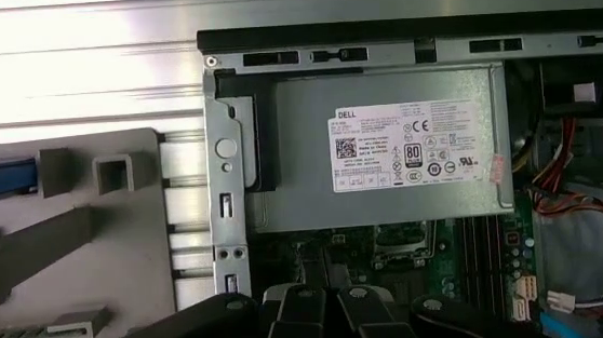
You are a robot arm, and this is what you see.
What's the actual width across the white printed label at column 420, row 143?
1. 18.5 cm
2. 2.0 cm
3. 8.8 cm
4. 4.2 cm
4
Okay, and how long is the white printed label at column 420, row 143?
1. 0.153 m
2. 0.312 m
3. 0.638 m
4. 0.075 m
4
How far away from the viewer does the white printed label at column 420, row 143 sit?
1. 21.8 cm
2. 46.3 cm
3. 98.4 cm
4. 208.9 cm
1
